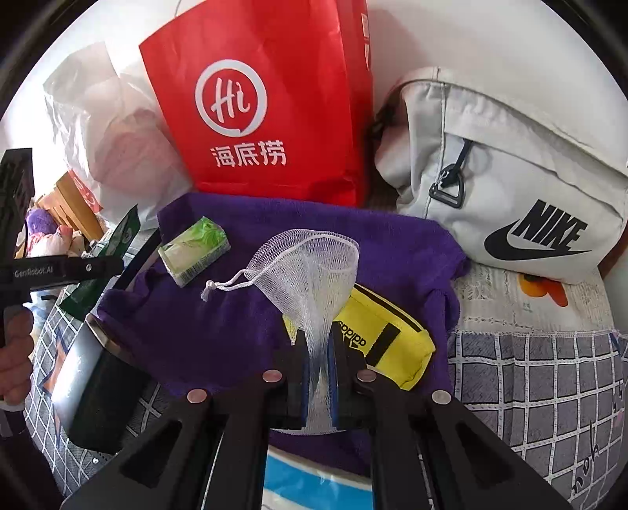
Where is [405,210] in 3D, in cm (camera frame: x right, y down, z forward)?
(8.8, -5.8, 23.1)

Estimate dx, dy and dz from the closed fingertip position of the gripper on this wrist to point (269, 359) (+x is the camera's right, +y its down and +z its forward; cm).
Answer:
(-4.0, 3.6, 4.9)

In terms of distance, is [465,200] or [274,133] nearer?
[465,200]

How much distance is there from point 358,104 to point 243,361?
0.245 m

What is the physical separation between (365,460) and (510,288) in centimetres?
21.6

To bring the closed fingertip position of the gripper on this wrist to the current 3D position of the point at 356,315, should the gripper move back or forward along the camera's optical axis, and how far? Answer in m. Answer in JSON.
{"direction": "forward", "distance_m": 0.037}

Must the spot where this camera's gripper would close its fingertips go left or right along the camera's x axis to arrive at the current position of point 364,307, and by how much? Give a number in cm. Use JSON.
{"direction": "right", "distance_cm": 3.1}

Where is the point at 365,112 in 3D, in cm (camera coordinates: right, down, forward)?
(4.7, -15.6, 20.3)

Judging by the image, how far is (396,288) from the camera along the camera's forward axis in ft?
0.672

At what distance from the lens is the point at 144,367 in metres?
0.151

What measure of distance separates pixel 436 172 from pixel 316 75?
13.3 centimetres

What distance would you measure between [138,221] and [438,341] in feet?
0.897

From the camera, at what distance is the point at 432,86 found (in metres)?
0.140

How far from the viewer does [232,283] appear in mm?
229

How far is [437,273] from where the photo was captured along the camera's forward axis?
17.7cm

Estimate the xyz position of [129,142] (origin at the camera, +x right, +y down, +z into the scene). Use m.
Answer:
(-0.254, -0.166, 0.216)

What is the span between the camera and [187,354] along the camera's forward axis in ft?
0.613

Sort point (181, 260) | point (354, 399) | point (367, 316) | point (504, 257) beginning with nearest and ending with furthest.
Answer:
point (354, 399), point (367, 316), point (504, 257), point (181, 260)

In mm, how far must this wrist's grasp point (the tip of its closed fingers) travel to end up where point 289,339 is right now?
66

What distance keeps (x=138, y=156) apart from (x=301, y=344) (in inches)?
12.90

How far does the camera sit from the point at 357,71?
16.2 centimetres

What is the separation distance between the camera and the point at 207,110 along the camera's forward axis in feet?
0.626

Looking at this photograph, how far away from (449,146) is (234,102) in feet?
0.654

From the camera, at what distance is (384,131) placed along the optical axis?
23.0cm

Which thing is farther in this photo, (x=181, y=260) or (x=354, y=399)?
(x=181, y=260)

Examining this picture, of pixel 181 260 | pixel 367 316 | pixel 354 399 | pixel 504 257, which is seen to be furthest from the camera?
pixel 181 260
